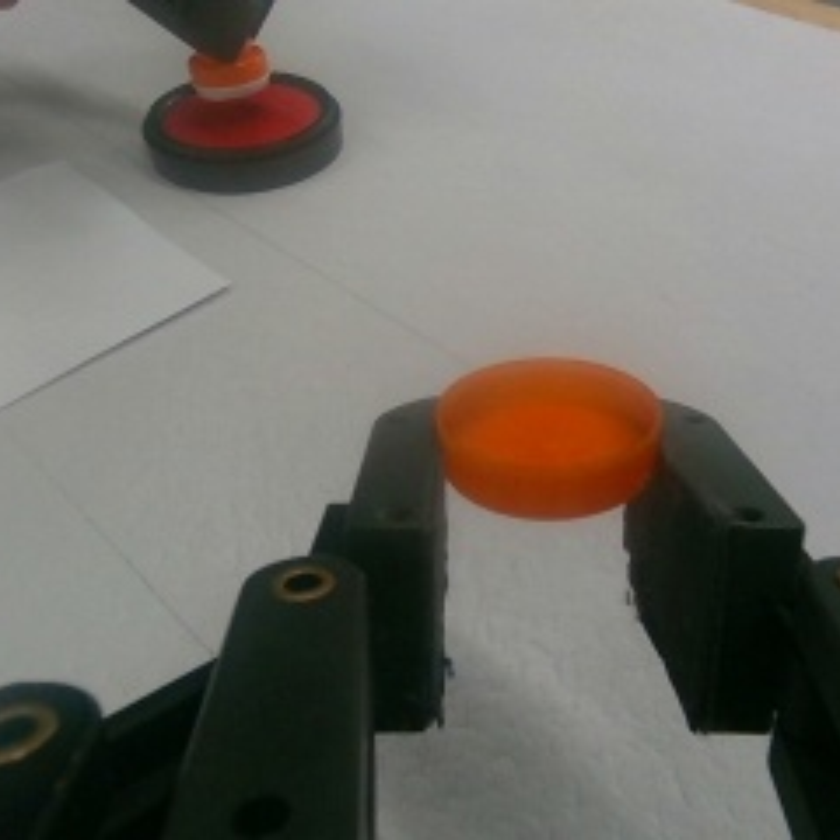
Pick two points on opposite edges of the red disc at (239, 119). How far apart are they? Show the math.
Actual span ≈ 5.4 cm
Endpoints: (162, 129), (319, 109)
Apparent span = sqrt((319 - 162)^2 + (129 - 109)^2) = 158 px
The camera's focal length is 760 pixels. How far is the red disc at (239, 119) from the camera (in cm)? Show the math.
Depth = focal length * actual span / apparent span = 760 * 5.4 / 158 = 26.0 cm
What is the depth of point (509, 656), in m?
0.14
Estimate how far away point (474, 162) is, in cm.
27.1
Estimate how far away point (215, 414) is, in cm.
18.5
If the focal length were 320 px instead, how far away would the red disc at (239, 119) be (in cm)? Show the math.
Depth = focal length * actual span / apparent span = 320 * 5.4 / 158 = 10.9 cm
